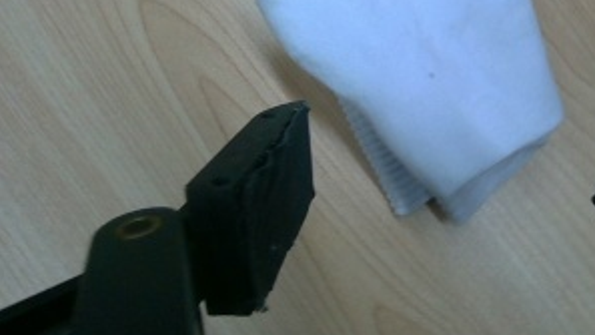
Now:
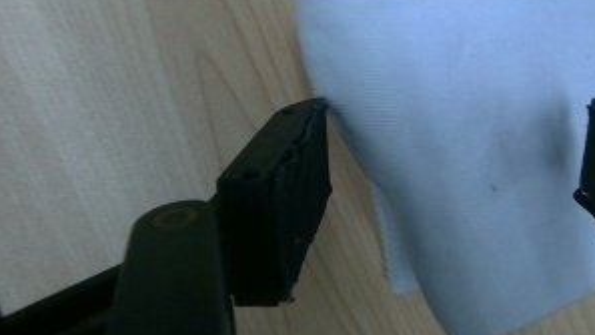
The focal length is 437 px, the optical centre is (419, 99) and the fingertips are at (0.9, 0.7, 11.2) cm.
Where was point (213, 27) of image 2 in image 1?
[207, 58]
